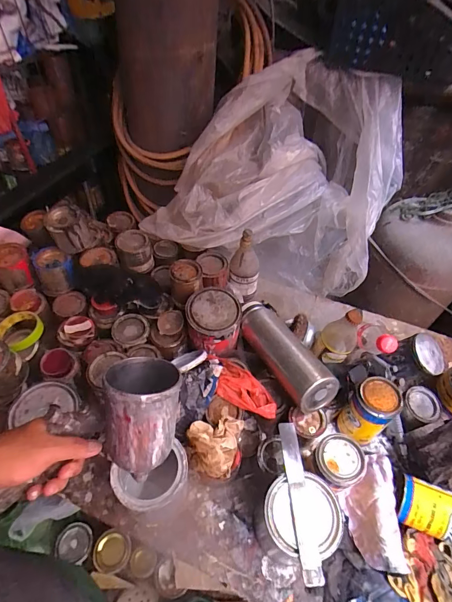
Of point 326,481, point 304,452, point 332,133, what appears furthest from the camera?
point 332,133

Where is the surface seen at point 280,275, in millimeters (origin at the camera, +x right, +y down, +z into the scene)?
(145, -67, 955)

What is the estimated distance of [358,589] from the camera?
0.530 metres

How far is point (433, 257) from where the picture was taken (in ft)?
2.618

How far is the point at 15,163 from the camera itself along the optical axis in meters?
1.158

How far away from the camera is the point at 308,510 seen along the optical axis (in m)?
0.491

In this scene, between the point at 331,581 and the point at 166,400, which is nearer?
the point at 166,400

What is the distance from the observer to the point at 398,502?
561 millimetres

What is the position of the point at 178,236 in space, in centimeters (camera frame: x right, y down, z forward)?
(-10.7, -14.8, 81.7)

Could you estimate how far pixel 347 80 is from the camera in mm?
823

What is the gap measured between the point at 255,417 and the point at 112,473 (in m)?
0.265

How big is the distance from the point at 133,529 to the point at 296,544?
27.0 cm

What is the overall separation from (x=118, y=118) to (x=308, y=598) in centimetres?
109.0

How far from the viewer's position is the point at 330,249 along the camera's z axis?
2.859 ft

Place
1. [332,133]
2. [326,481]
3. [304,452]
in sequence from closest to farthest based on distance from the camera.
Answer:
1. [326,481]
2. [304,452]
3. [332,133]

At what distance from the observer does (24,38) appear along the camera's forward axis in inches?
39.88

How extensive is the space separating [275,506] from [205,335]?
11.87 inches

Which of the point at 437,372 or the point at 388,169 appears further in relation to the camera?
the point at 388,169

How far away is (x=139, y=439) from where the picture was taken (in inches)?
14.23

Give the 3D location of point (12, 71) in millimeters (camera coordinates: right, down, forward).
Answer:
(-711, -763, 1192)

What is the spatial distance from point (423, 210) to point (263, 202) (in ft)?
1.178

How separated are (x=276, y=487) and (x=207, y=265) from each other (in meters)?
0.452

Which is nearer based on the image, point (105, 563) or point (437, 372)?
point (437, 372)
